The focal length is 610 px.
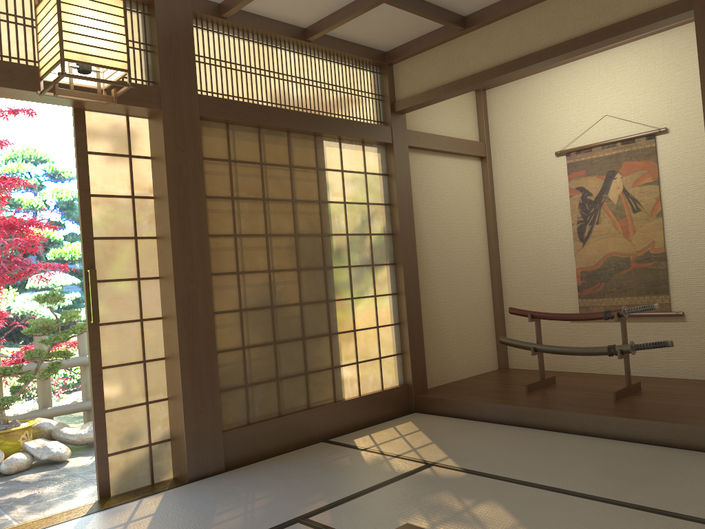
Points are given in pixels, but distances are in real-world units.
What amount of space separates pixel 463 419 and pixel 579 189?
2.32 meters

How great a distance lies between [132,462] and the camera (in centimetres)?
360

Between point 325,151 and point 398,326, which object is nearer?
point 325,151

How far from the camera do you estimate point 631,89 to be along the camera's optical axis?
5054mm

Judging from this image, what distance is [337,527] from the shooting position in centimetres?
277

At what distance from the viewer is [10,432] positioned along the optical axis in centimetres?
478

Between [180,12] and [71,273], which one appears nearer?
[180,12]

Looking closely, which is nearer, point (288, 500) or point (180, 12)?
point (288, 500)

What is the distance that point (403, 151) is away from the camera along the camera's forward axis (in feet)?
16.9

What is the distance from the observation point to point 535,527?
260 cm

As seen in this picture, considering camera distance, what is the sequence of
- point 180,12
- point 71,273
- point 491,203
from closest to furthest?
point 180,12 → point 491,203 → point 71,273

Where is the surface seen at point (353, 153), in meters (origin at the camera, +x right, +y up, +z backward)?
(0.01, 0.88, -4.88)

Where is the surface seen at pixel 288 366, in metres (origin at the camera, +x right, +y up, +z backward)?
(-0.45, -0.71, -4.28)

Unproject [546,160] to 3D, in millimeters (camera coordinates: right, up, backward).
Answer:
(1787, 956, -5630)

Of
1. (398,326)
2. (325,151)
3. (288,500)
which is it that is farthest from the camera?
(398,326)

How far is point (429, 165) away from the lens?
5.50 metres

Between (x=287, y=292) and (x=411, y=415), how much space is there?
1.48 meters

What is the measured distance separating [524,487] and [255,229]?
7.64ft

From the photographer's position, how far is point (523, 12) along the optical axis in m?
4.24

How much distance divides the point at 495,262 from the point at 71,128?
698 centimetres

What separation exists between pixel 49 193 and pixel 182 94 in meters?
6.44

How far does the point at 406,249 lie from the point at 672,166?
7.22 ft

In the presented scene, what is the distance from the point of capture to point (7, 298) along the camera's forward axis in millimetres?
8755
